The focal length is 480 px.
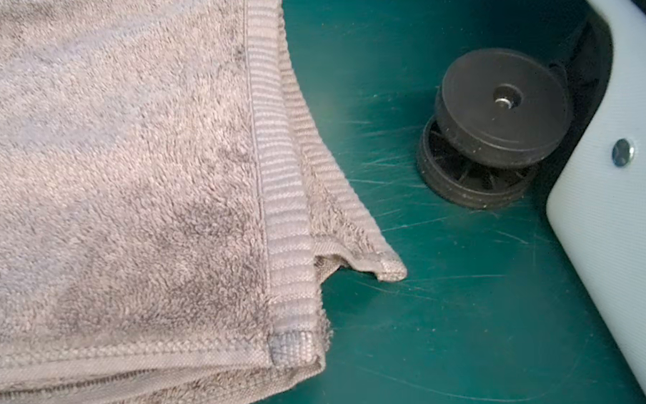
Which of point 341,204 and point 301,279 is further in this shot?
point 341,204

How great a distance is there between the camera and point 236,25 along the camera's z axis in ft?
0.775

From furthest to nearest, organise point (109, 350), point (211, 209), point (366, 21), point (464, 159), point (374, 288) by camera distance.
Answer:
point (366, 21)
point (464, 159)
point (374, 288)
point (211, 209)
point (109, 350)

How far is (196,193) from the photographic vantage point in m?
0.172

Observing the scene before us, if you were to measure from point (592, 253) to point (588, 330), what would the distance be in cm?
2.9

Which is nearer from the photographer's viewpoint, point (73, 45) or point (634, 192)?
point (634, 192)

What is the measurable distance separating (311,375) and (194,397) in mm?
45

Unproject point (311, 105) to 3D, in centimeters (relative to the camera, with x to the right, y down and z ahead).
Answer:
(-0.8, -4.8, 27.6)

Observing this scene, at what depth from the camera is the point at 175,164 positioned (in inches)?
7.05

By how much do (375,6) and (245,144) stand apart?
0.203 m

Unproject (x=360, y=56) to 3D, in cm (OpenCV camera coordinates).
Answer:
(2.1, -8.1, 31.1)

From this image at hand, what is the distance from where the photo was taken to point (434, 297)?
20.2 cm

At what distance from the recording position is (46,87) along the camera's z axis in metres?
0.204

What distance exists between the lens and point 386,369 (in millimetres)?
178

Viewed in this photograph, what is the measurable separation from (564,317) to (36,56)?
25.3 cm

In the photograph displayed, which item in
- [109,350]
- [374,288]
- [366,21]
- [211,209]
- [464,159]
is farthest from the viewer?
[366,21]

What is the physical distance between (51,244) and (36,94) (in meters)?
0.079

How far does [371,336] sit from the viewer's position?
18.7cm

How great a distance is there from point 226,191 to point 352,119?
0.117 meters

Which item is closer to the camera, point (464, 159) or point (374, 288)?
point (374, 288)

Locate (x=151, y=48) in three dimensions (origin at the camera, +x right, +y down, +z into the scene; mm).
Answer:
(-81, -65, 226)

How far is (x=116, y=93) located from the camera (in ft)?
0.669

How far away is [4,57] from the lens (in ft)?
0.710
